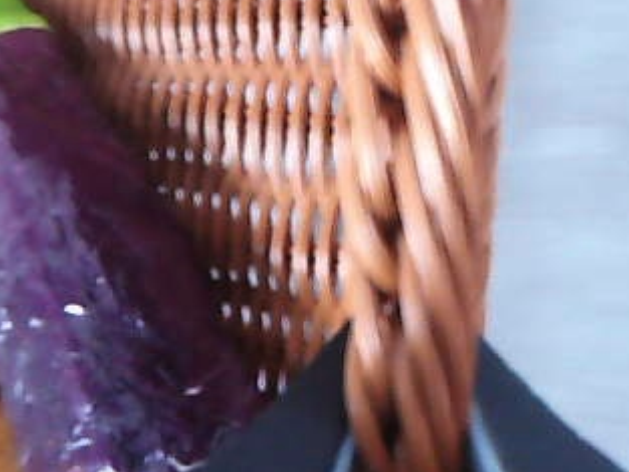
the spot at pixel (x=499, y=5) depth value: 0.09 metres
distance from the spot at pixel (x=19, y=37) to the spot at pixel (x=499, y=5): 0.14 metres
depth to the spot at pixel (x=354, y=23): 0.10 metres
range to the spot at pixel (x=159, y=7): 0.19 metres
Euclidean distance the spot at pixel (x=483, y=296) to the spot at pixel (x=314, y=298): 0.07 metres
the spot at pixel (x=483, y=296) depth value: 0.10 metres
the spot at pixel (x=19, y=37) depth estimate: 0.20 metres
